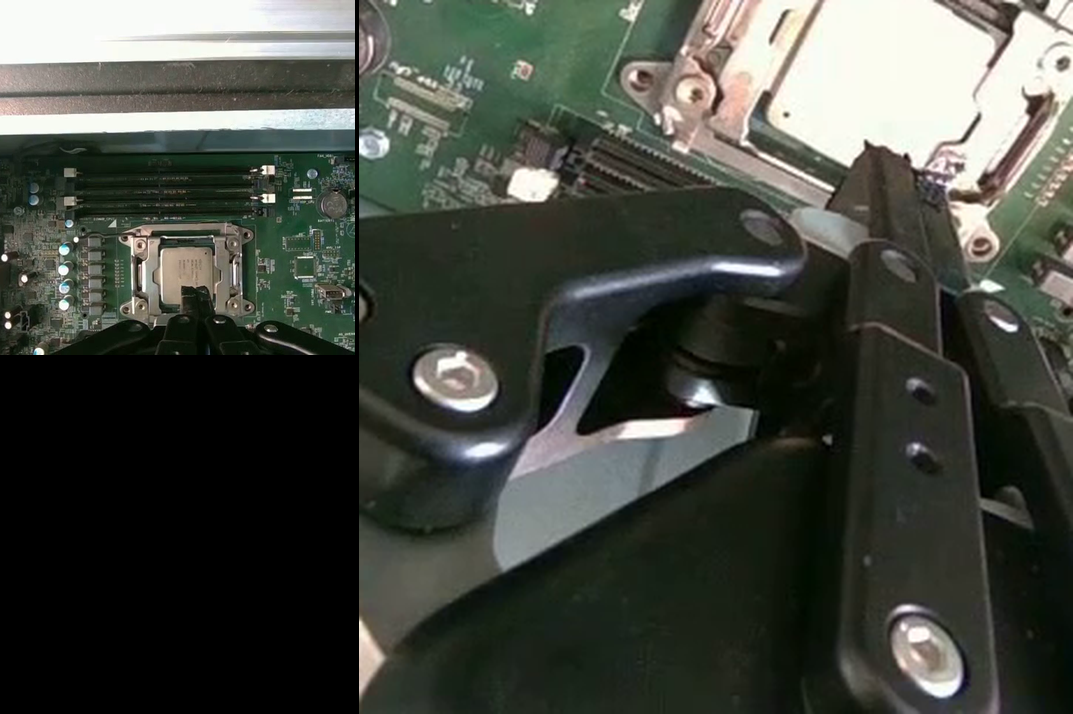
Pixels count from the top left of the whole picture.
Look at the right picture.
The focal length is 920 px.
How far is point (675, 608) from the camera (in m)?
0.067
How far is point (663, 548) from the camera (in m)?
0.071
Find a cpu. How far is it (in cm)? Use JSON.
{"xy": [905, 61], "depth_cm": 20.4}
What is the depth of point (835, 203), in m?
0.154
